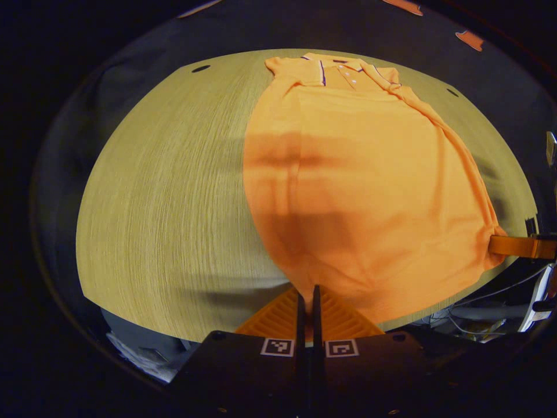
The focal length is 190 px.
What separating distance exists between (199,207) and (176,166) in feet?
0.251

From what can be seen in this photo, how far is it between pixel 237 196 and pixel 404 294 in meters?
0.204

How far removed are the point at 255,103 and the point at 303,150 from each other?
0.442 ft

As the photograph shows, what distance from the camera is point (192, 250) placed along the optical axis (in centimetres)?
16.3

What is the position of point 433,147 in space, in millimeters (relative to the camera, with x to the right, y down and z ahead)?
(229, -112, 194)

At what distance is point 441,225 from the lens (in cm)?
15.4

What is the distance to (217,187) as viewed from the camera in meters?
0.185

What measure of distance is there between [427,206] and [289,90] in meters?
0.277

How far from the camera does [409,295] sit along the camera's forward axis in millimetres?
135

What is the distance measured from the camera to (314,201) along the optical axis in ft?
0.567

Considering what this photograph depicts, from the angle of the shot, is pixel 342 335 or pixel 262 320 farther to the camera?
pixel 262 320

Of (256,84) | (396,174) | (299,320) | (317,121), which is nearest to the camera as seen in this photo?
(299,320)

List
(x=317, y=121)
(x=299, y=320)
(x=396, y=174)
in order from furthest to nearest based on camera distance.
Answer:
1. (x=317, y=121)
2. (x=396, y=174)
3. (x=299, y=320)

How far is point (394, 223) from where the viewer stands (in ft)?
0.525

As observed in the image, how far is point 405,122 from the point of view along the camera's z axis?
214 mm

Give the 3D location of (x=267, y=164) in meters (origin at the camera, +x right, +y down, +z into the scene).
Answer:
(-0.012, -0.052, 0.187)

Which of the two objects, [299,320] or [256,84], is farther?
[256,84]

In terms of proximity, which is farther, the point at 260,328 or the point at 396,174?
the point at 396,174

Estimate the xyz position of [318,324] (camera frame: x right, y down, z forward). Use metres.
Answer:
(0.020, 0.078, 0.088)

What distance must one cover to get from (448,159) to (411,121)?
0.095m

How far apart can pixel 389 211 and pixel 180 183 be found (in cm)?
22.9

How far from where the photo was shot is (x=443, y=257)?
0.469ft

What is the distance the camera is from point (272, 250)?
0.520 ft
